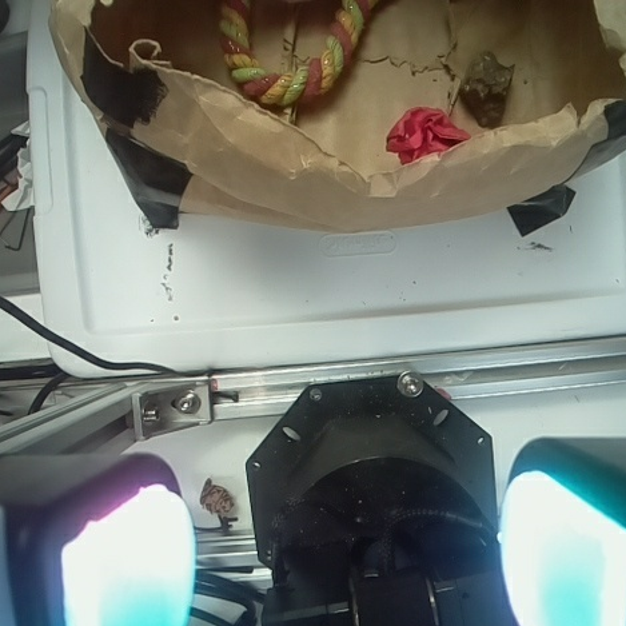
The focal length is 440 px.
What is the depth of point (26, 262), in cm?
33.7
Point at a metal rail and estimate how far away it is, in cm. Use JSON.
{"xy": [486, 374], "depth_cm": 29.4}
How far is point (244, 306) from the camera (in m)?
0.303
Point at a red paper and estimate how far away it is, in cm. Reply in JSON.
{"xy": [425, 135], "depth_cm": 24.9}
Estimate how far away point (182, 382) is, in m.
0.293
